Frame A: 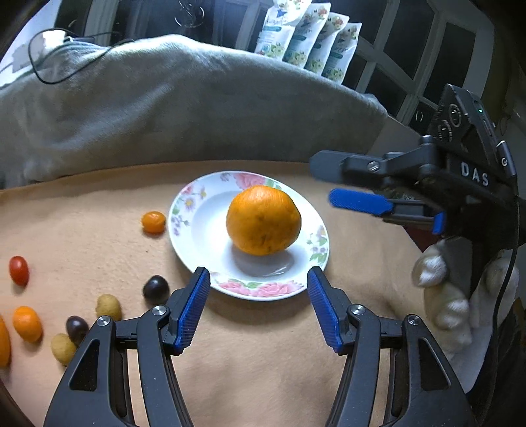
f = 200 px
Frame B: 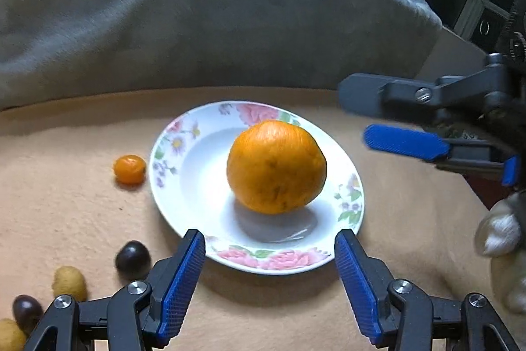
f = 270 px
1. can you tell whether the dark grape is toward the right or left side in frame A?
Left.
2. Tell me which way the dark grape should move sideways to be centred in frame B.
Right.
